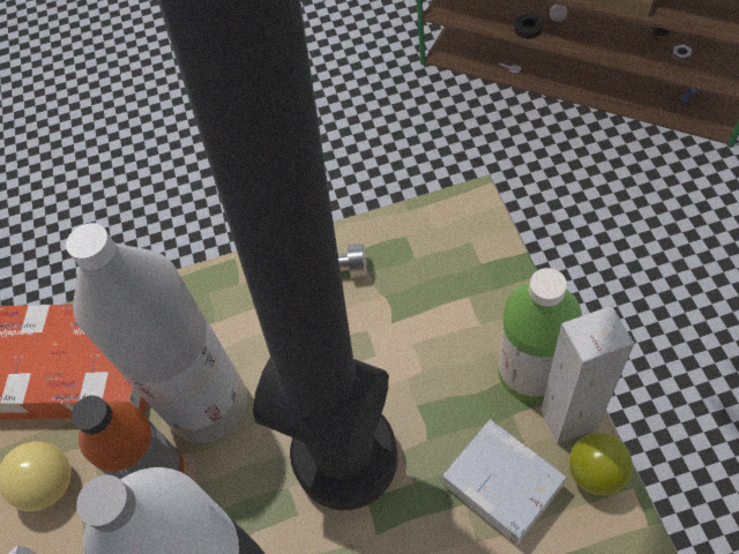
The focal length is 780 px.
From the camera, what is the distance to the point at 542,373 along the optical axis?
2.391 feet

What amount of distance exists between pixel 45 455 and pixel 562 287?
51.1 cm

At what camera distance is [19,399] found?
800mm

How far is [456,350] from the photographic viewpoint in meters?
0.83

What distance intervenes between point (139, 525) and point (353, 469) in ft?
0.90

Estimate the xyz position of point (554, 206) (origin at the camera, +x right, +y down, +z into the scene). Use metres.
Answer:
(0.435, -0.167, 1.829)

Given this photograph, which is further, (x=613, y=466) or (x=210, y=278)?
(x=210, y=278)

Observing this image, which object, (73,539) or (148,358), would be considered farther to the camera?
(73,539)

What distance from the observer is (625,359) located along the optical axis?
628 mm

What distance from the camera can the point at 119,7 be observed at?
2.36 metres

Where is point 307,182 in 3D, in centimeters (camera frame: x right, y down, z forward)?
(-3.2, -4.9, 40.7)

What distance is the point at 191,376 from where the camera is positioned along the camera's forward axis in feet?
2.25

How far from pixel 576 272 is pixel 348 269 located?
986 mm

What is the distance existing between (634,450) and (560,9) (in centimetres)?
105.9

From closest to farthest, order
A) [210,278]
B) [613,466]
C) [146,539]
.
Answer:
[146,539], [613,466], [210,278]

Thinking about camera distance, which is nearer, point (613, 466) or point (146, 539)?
point (146, 539)

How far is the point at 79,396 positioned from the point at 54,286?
1155 mm

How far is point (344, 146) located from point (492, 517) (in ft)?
4.61

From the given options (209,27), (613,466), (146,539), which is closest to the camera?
(209,27)

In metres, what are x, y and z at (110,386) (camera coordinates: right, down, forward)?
(-0.265, 0.112, 0.798)

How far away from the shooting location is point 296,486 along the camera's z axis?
30.29 inches

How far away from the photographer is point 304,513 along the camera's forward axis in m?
0.76

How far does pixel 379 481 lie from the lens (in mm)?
729
